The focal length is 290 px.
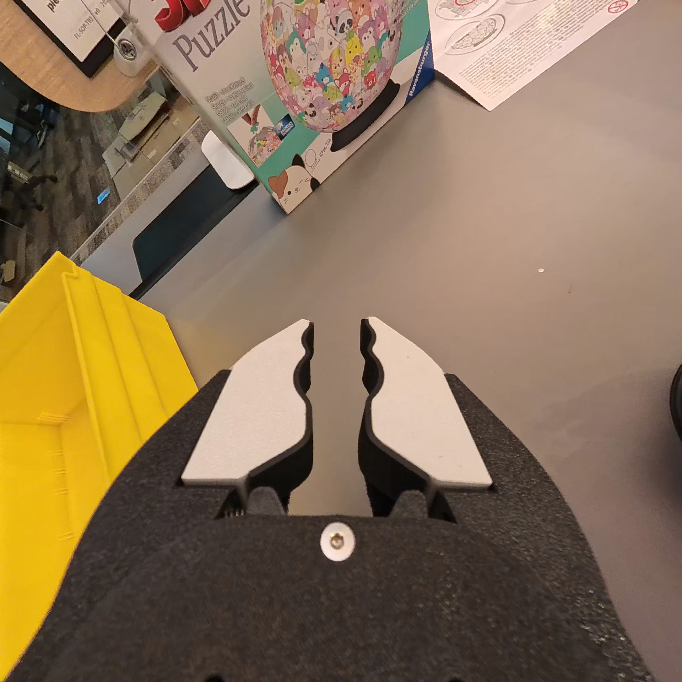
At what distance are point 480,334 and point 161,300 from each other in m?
0.344

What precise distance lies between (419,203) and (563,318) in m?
0.138

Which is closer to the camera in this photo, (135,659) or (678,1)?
(135,659)

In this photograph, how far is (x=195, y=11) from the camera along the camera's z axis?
16.9cm

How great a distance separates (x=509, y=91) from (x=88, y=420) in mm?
518

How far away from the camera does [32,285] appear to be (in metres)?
0.241

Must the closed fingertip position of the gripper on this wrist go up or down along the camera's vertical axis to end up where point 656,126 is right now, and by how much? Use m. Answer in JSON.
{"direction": "up", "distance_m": 0.128}

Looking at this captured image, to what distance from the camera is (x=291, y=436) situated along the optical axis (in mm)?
72

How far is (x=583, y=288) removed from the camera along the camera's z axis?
17.0 centimetres

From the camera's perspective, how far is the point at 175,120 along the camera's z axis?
2306mm

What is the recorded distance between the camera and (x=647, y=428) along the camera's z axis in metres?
0.141

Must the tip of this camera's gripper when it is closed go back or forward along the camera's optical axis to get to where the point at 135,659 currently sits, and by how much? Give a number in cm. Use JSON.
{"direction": "back", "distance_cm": 10.6}

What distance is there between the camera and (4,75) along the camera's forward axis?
11.082ft

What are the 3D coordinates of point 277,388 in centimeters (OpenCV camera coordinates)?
(-1.9, 1.4, 8.7)

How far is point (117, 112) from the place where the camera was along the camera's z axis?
302.2 cm

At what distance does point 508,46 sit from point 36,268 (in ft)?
12.231

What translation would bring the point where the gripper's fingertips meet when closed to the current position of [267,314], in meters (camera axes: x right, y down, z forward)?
(-0.067, -0.016, 0.122)

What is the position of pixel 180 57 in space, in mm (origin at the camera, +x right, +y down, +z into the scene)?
(-101, -178, 180)

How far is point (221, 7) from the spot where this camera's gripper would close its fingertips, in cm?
20.9

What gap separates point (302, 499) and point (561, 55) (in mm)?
391

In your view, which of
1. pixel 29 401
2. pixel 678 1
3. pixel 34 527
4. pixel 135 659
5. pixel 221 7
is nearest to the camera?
pixel 135 659

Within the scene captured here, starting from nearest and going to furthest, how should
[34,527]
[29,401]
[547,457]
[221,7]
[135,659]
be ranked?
[135,659]
[547,457]
[221,7]
[34,527]
[29,401]

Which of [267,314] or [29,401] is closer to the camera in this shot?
[267,314]

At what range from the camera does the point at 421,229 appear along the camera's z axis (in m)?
0.228

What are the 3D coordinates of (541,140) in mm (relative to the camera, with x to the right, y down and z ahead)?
(147, -148, 211)
